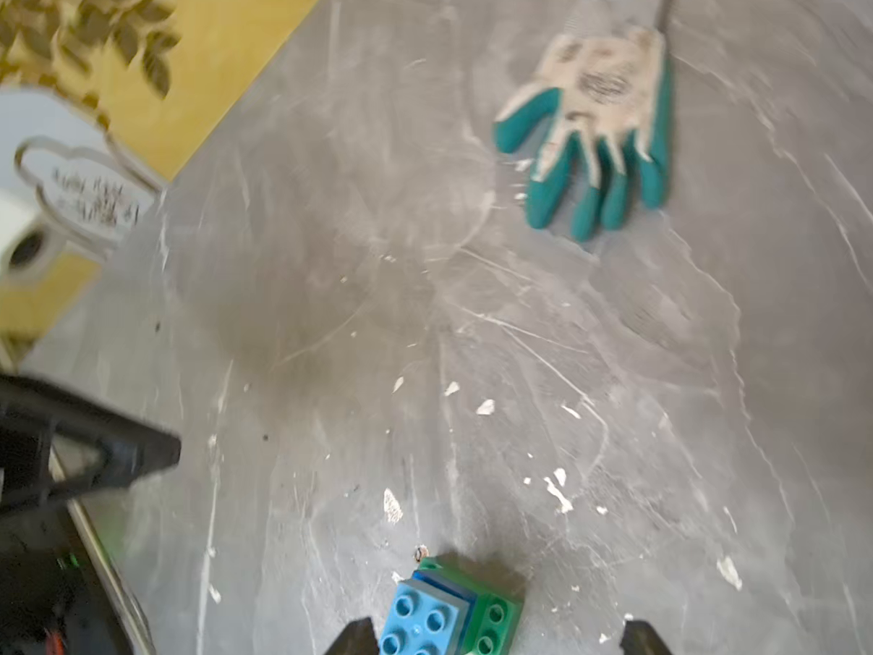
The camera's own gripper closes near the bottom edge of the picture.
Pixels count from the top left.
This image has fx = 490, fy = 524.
To grasp the blue brick @ (426, 618), the jaws have to slide left.
The fingertips would draw even with the blue brick @ (426, 618) after a forward move of 4 inches.
The teal-fingered glove is positioned to the gripper's right.
The teal-fingered glove has a depth from the camera of 14 inches.
Going by the hand-eye camera, the hand must shift toward the teal-fingered glove up.
